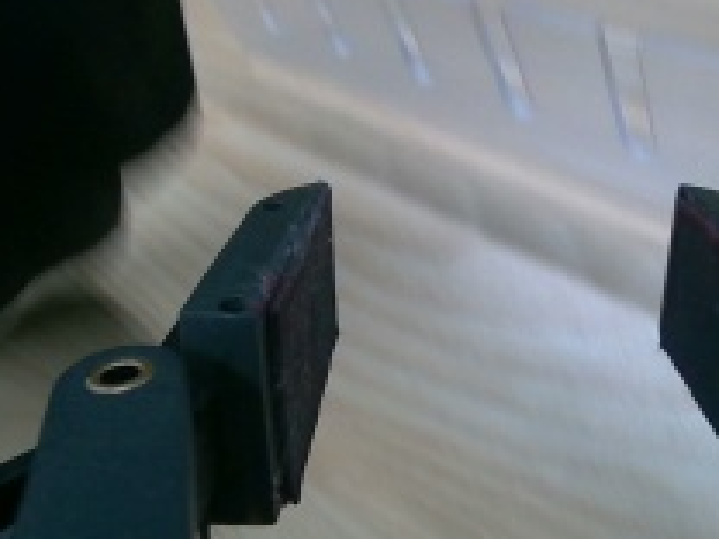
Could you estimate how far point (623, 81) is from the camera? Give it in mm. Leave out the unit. 172
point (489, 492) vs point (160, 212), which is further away point (160, 212)
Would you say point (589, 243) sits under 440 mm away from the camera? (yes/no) Yes.
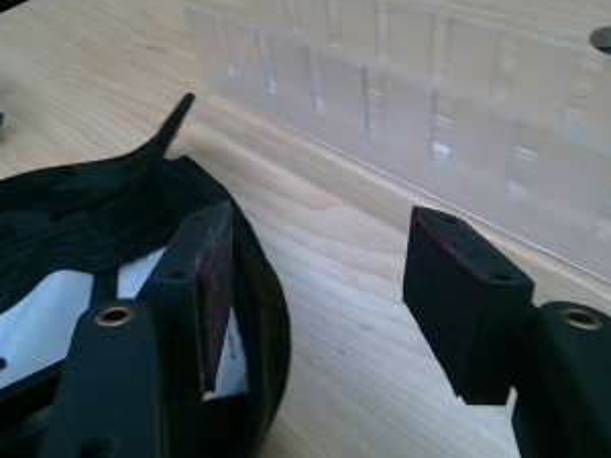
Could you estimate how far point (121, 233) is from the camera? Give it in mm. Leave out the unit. 234
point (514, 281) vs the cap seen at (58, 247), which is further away cap seen at (58, 247)
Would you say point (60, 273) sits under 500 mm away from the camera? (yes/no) Yes.
